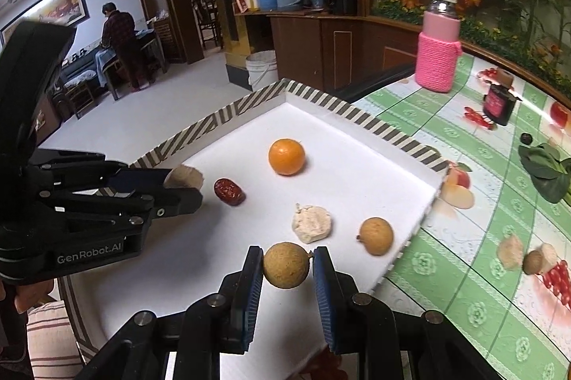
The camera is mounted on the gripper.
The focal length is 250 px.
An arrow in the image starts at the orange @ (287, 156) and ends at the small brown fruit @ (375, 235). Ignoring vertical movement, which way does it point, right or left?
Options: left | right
right
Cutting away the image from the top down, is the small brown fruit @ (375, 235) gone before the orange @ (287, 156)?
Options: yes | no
no
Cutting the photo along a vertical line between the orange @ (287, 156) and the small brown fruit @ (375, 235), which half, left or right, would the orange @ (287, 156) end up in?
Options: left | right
left
